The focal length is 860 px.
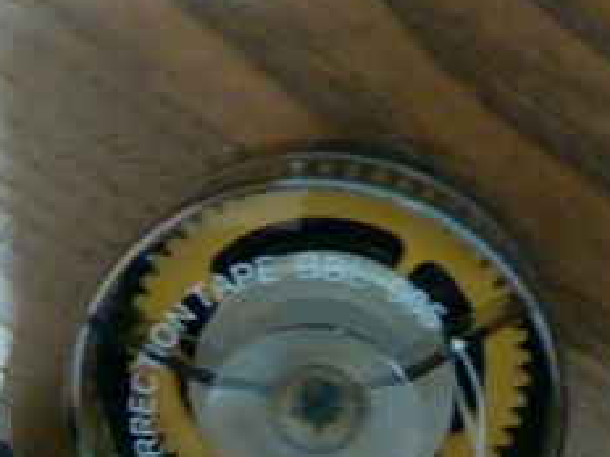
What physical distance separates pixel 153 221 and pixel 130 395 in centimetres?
1.8

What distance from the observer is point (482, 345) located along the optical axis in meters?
0.08

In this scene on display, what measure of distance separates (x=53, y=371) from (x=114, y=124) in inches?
1.19

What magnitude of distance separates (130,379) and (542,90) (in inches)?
2.03

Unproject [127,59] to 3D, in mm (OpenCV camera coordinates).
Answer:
(-18, -18, 90)

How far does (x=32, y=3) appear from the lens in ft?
0.29

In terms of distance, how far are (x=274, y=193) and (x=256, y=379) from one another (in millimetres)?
19

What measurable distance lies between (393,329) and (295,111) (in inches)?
0.97

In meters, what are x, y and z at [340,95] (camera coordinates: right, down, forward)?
(0.004, -0.014, 0.088)

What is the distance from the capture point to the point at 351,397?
0.281 ft

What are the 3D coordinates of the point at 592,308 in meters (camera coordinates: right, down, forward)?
(0.031, 0.009, 0.091)

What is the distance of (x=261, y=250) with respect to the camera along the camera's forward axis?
0.275 ft

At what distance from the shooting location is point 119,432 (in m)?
0.09

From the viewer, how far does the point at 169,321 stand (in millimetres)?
88

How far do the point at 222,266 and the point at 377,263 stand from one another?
0.01m

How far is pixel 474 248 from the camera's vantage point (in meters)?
0.08

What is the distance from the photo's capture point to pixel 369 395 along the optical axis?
85 millimetres

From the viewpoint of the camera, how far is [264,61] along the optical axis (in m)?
0.09
